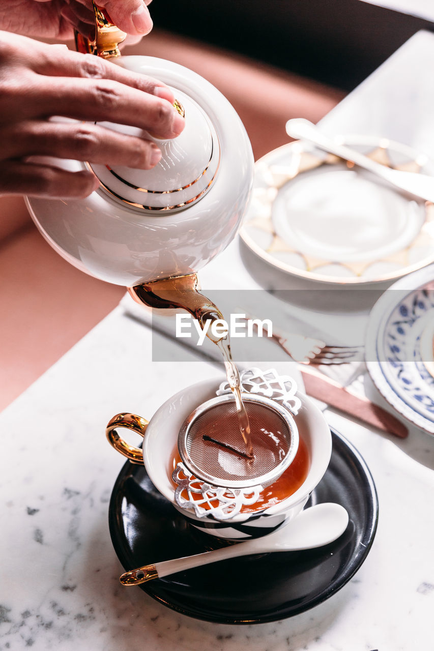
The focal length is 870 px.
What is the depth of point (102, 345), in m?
0.665
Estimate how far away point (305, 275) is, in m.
0.657
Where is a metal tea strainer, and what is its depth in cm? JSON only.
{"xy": [225, 446], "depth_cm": 53.8}
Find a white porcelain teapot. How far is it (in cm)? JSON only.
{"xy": [162, 193], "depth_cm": 44.8}
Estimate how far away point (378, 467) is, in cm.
57.1
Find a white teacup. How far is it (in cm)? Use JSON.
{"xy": [167, 444], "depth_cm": 53.3}
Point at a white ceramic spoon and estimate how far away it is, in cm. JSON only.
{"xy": [280, 539], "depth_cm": 51.2}
